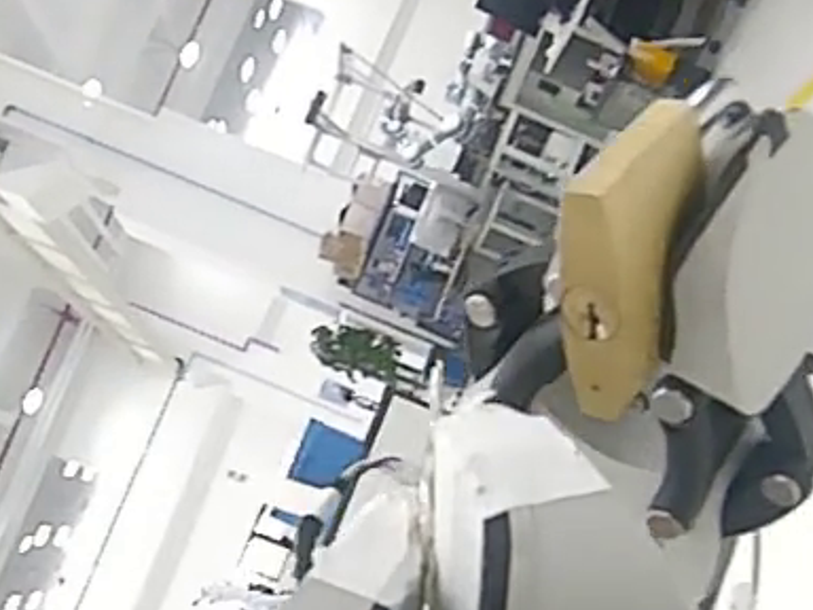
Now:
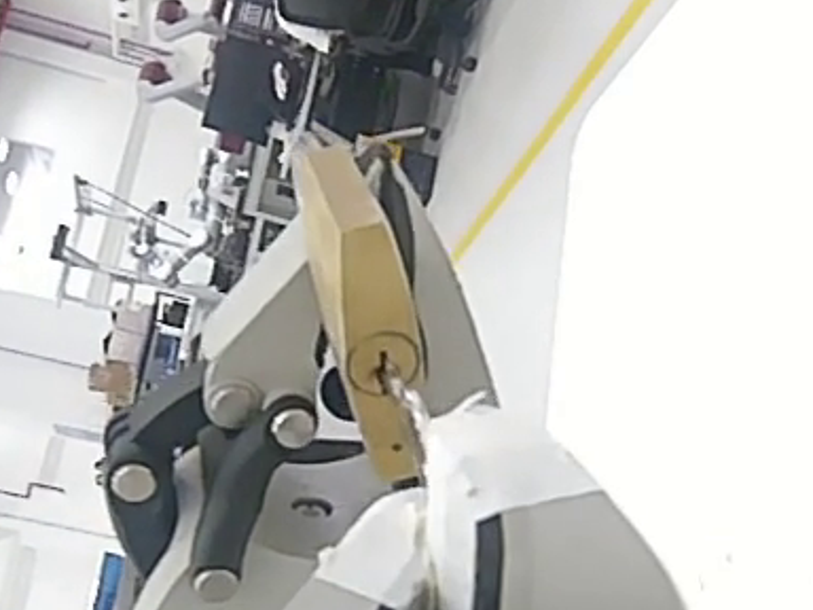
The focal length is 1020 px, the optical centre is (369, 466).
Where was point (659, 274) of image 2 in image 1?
out of view
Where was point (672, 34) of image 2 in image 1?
out of view
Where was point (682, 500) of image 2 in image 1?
out of view
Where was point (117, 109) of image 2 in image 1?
out of view
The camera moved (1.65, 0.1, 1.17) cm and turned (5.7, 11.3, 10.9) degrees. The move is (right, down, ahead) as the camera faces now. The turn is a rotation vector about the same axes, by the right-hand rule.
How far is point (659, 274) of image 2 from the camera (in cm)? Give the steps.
In image 1: out of view, so can't triangulate
Estimated depth ≈ 54.5 cm
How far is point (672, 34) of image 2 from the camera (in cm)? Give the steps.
In image 1: out of view, so can't triangulate
Estimated depth ≈ 58.6 cm
